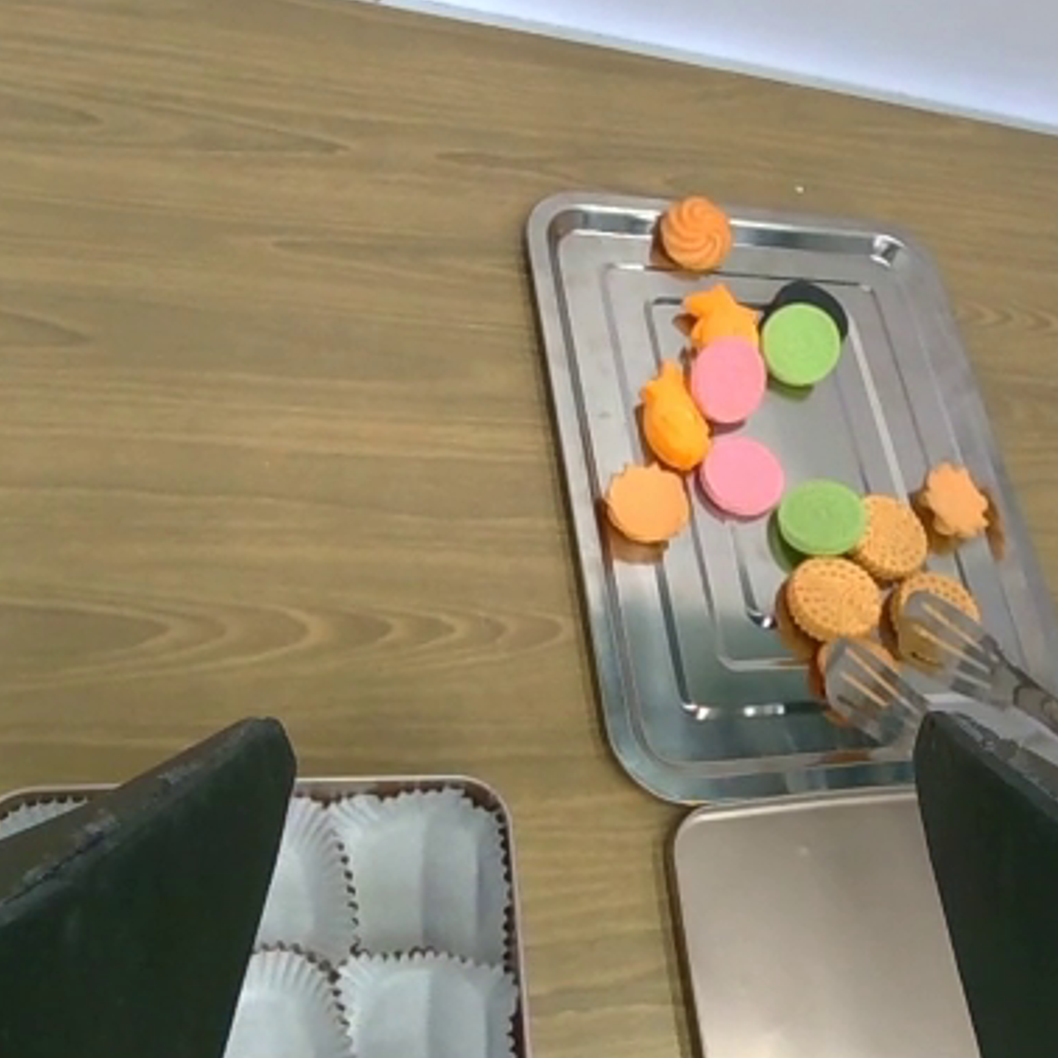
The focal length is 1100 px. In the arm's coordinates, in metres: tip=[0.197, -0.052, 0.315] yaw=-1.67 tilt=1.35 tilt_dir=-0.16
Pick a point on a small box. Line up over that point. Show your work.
Small box: at (368, 1023)
Where the gripper would land: (400, 993)
Error right in the picture ≈ -0.010 m
Error up in the picture ≈ -0.010 m
Picture right, in the arm's axes = (cos(yaw), sin(yaw)) = (cos(-1.67), sin(-1.67)) = (-0.099, -0.995)
Picture up, in the arm's axes = (-sin(yaw), cos(yaw)) = (0.995, -0.099)
Move = error right * picture right + error up * picture up = -0.010 * (-0.099, -0.995) + (-0.010) * (0.995, -0.099) = (-0.009, 0.011) m
Goal = tip + move = (0.197, -0.052) + (-0.009, 0.011) = (0.188, -0.041) m
Distance to move = sqrt((-0.009)^2 + 0.011^2) = 0.014 m
Lined up before the move (within 0.02 m)? 0.014 < 0.02, so yes
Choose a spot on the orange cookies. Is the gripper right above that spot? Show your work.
Orange cookies: at (841, 605)
Where the gripper would land: (400, 993)
Error right in the picture ≈ 0.198 m
Error up in the picture ≈ 0.186 m
Picture right, in the arm's axes = (cos(yaw), sin(yaw)) = (cos(-1.67), sin(-1.67)) = (-0.099, -0.995)
Picture up, in the arm's axes = (-sin(yaw), cos(yaw)) = (0.995, -0.099)
Move = error right * picture right + error up * picture up = 0.198 * (-0.099, -0.995) + 0.186 * (0.995, -0.099) = (0.165, -0.215) m
Goal = tip + move = (0.197, -0.052) + (0.165, -0.215) = (0.362, -0.267) m
Distance to move = sqrt(0.165^2 + (-0.215)^2) = 0.271 m
Lined up (within 0.02 m)? 0.271 >= 0.02, so no
